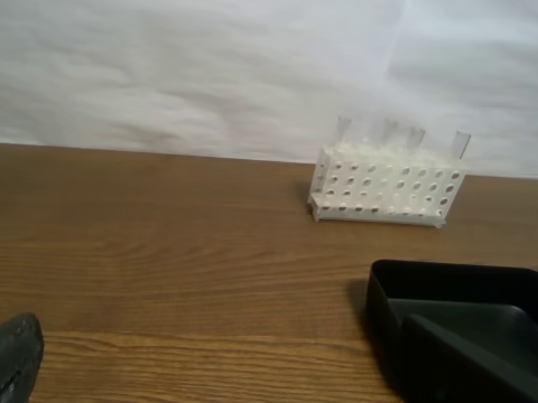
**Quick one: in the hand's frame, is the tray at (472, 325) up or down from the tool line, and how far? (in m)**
down: 0.179

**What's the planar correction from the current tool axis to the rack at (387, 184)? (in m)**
right: 0.201, down: 0.104

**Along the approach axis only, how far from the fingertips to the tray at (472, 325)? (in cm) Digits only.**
18.8

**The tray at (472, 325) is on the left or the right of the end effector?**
right

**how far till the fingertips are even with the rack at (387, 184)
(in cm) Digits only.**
34.8

